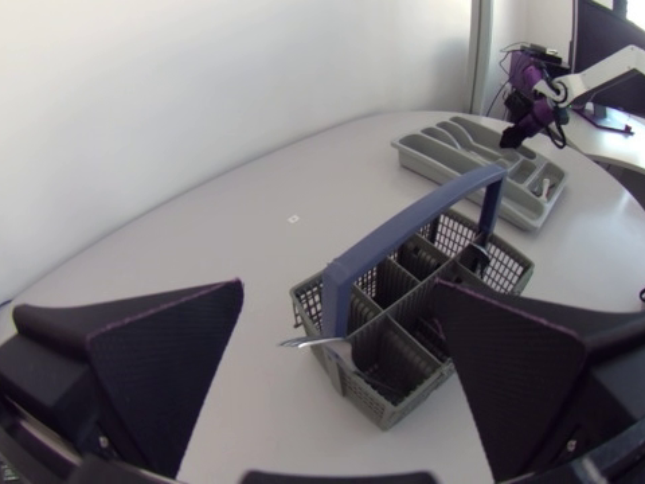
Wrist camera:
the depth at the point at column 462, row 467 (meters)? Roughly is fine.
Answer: 0.23m
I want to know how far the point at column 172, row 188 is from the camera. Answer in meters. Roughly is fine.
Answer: 0.64m
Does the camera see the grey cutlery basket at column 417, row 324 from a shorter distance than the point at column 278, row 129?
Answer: yes
